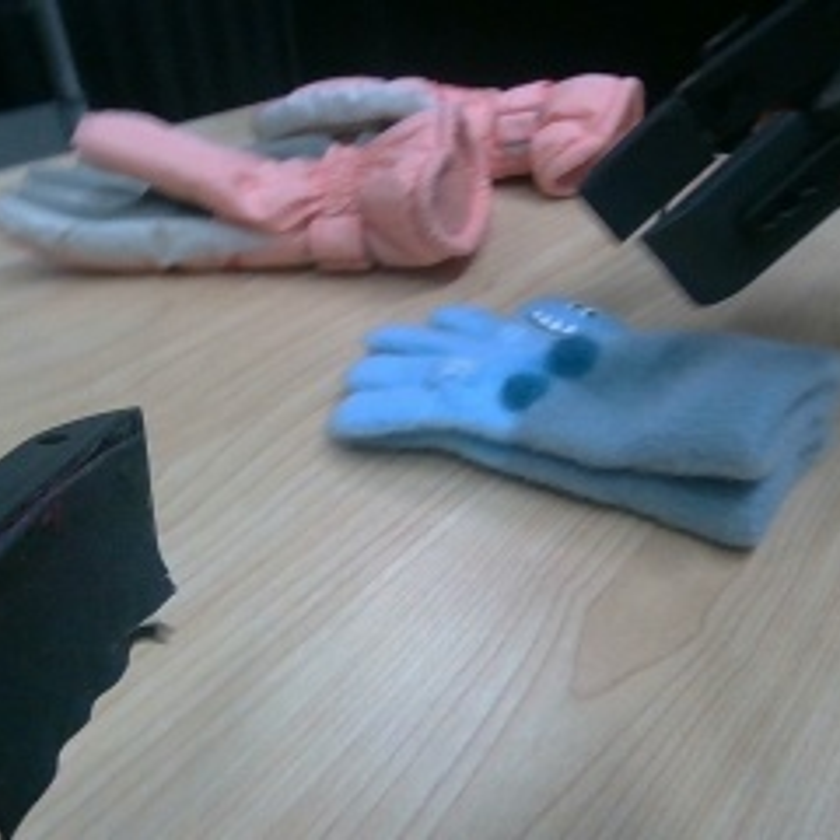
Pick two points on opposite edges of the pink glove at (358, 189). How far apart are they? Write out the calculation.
Real size ≈ 14.5 cm
Endpoints: (159, 191), (488, 188)
Apparent size = √((488 - 159)² + (191 - 188)²) = 329 px
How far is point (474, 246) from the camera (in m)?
0.32
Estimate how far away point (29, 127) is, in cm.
158.7
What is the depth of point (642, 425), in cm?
18.9
